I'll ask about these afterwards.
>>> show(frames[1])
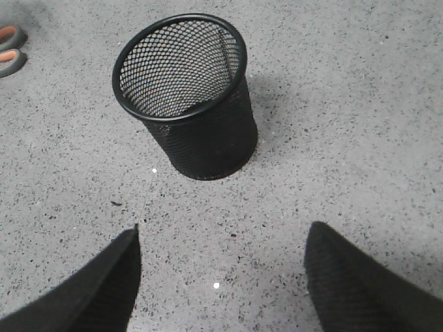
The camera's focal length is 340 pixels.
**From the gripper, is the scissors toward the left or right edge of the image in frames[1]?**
left

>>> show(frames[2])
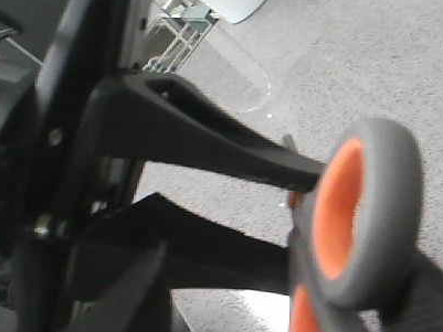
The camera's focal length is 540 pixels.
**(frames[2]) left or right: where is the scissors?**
right

